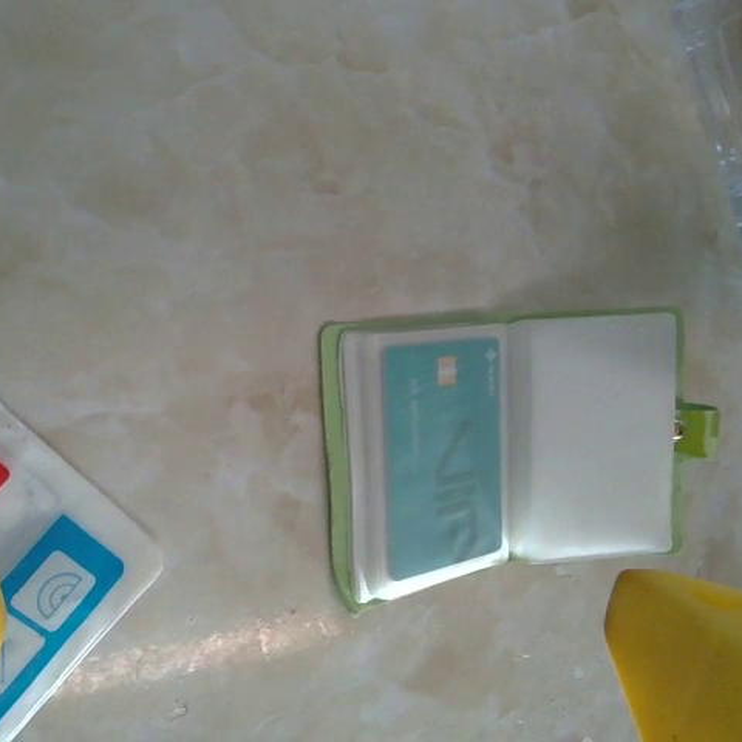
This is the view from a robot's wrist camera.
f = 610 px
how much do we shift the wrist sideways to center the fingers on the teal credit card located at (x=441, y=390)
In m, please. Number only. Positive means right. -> +0.050
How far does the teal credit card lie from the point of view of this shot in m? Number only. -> 0.223
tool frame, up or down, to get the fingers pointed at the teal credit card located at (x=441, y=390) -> down
